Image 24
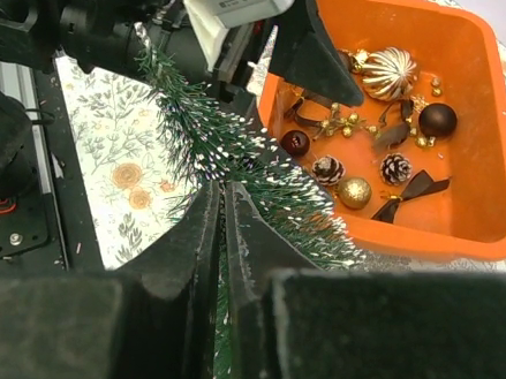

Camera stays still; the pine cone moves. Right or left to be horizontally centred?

left

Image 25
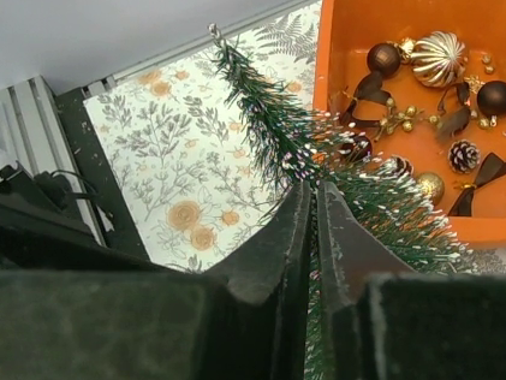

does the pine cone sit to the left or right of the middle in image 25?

right

